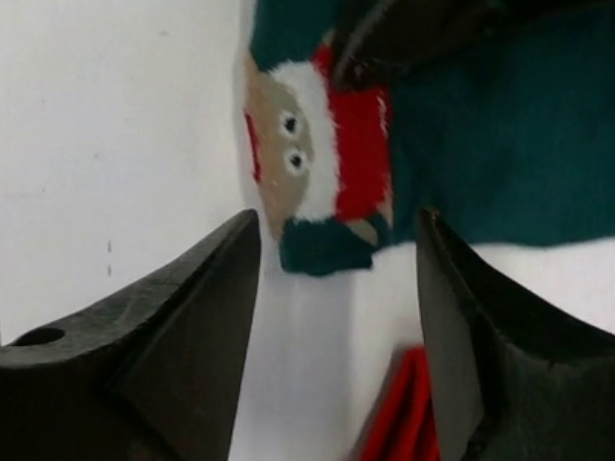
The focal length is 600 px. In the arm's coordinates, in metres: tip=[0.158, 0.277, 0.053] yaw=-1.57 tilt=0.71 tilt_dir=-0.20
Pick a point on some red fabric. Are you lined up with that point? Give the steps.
Red fabric: at (400, 444)
Where the gripper would land if lowered straight down: (324, 201)
Offset right in the image ≈ 0.026 m
Offset up in the image ≈ -0.090 m
Image right, in the arm's axes = (cos(yaw), sin(yaw)) = (cos(-1.57), sin(-1.57)) = (0.001, -1.000)
Image up, in the arm's axes = (-sin(yaw), cos(yaw)) = (1.000, 0.001)
Move = offset right × image right + offset up × image up = 0.026 × (0.001, -1.000) + (-0.090) × (1.000, 0.001) = (-0.090, -0.026) m
New position = tip + move = (0.158, 0.277) + (-0.090, -0.026) = (0.068, 0.251) m
Distance to move = √((-0.090)² + (-0.026)²) = 0.094 m
Lined up (within 0.02 m)? 0.094 ≥ 0.02, so no
